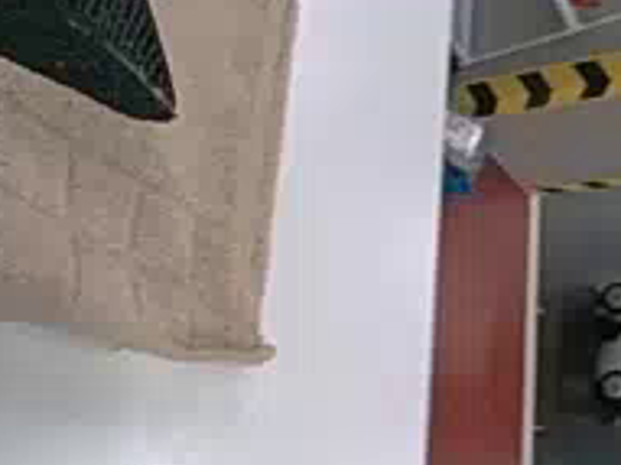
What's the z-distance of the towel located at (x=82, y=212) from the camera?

0.257 metres

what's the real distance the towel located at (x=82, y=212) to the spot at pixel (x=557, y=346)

3.287 metres

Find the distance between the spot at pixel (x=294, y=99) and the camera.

0.376 metres

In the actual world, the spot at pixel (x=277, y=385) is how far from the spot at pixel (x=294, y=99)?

0.145 metres

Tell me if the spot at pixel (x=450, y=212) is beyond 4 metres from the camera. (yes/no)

no

